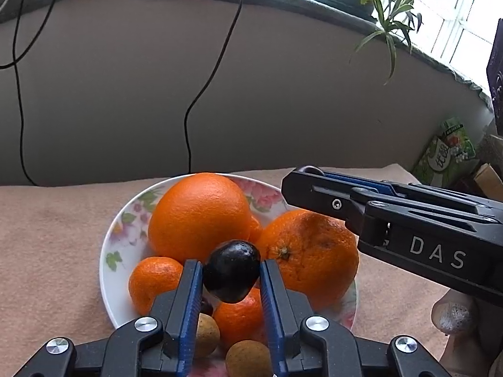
How far does the flowered white plate seen at column 111, row 238 lie from the point of view of this shot? Use metres. Round it. Reply in plain English.

The flowered white plate seen at column 111, row 238 sits about 0.18 metres away.

How wide does the hand have to open to take the dark cherry seen at column 231, row 272? Use metres. Round it. Reply in plain English.

Somewhere near 0.02 metres.

I'd like to know the distance between the flowered white plate seen at column 111, row 238 and the dark cherry seen at column 231, row 272. Use metres. Round it. Reply in plain English.

Somewhere around 0.10 metres.

